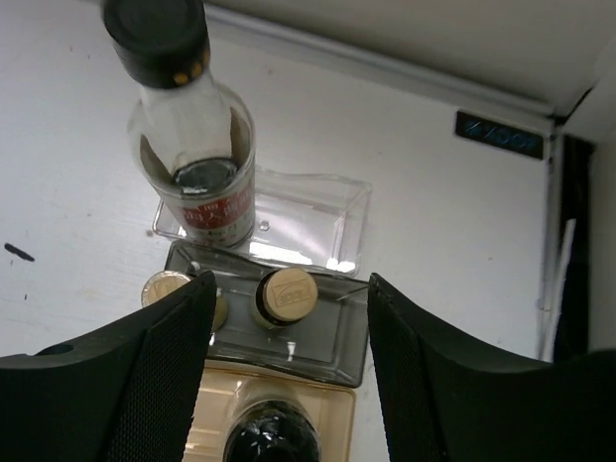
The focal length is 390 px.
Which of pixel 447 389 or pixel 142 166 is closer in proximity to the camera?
pixel 447 389

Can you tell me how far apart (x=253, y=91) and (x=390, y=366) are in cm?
35.2

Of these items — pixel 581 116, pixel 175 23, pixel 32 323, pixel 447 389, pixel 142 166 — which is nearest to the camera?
pixel 447 389

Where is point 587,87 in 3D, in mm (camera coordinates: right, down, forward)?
(315, -161, 436)

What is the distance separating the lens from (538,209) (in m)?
0.418

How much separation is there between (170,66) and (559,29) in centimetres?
41.6

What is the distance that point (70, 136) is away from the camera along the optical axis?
14.15 inches

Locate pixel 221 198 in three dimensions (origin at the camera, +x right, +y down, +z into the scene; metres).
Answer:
(-0.048, -0.018, 0.215)

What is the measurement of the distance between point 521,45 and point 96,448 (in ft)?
1.604

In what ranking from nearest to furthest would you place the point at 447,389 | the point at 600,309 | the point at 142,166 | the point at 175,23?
the point at 447,389, the point at 175,23, the point at 142,166, the point at 600,309

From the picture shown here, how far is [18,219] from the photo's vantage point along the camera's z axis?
33.5cm

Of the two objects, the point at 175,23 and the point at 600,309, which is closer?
the point at 175,23

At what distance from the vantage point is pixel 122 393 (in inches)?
2.93

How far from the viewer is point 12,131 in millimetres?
352

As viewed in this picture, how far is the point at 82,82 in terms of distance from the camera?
0.373 m

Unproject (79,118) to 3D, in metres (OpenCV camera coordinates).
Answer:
(-0.215, -0.106, 0.365)

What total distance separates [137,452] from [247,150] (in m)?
0.155

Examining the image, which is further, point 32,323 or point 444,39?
point 444,39

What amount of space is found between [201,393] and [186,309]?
24.5 cm

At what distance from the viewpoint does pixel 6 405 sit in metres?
0.050

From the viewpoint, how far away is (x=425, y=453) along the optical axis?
76mm

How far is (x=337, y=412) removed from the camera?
0.313m

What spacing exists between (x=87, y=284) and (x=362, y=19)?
38.2 cm
